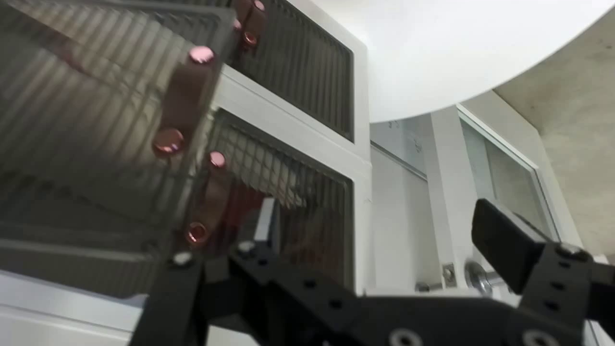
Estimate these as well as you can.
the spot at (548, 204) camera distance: 148 centimetres
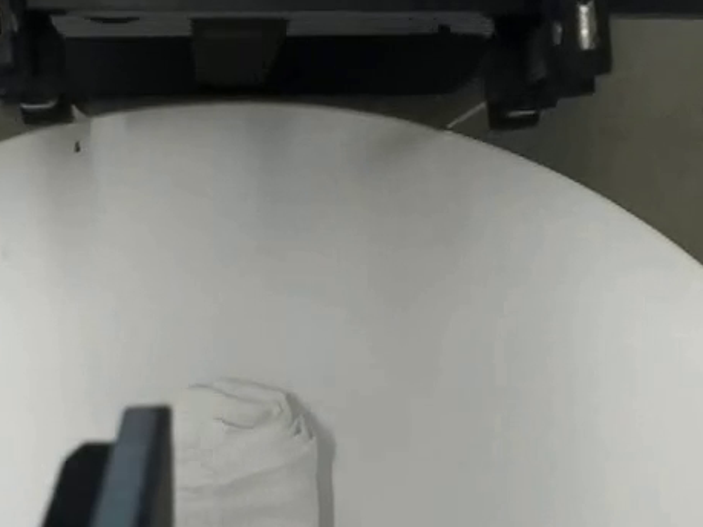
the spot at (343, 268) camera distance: 70 centimetres
